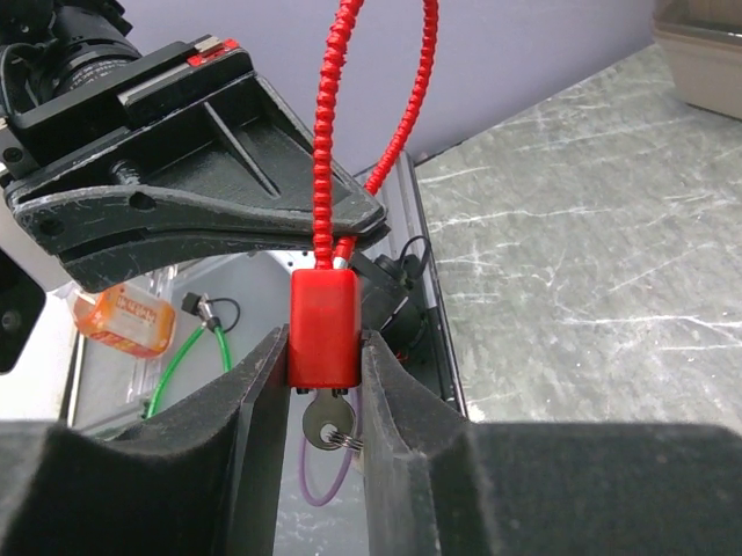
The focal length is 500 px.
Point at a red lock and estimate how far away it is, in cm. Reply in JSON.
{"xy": [324, 323], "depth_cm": 13.4}
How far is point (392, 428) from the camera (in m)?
0.075
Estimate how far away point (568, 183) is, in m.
0.576
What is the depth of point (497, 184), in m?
0.633
